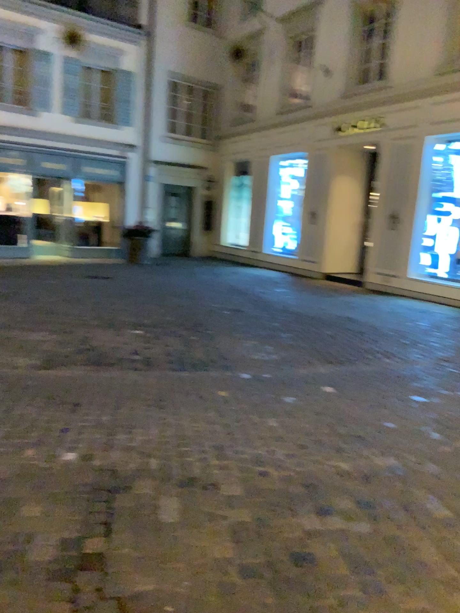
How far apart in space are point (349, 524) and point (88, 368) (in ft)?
8.82

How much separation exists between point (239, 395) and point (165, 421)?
77cm

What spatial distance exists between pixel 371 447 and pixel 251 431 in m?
0.73

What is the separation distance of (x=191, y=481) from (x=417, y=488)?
1.14m

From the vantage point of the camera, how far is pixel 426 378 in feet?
14.4

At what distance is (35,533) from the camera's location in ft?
6.84

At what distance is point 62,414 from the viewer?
3.29m

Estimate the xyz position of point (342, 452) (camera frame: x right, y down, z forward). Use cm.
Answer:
(66, 89, 296)

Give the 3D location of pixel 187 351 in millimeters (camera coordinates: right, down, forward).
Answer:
(-412, 511, 4980)

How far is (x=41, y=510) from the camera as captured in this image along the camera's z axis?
2.24 m

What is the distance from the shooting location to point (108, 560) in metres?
1.97

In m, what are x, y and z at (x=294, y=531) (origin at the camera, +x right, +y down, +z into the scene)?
(0.28, 1.00, 2.20)

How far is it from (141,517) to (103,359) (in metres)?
2.49

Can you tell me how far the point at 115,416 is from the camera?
3.30 metres

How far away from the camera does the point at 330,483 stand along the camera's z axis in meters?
2.59

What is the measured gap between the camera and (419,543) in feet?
7.06

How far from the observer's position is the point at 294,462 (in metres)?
2.81
